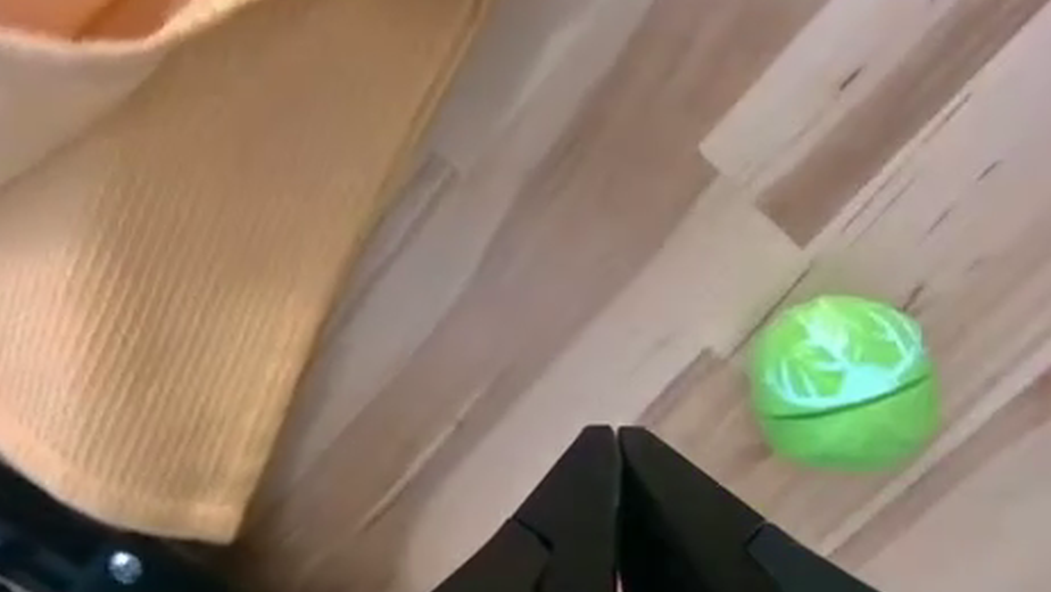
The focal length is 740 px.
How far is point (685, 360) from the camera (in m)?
0.231
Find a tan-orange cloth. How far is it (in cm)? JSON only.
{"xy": [123, 135], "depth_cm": 18.7}
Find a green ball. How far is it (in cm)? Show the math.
Location: (845, 390)
Endpoints: (751, 383), (936, 383)
Apparent size = 936 - 751 = 185 px
Real size: about 4.8 cm
Depth = focal length * real size / apparent size = 740 * 4.8 / 185 = 19.2 cm
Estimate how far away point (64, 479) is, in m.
0.217
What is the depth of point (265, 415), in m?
0.224
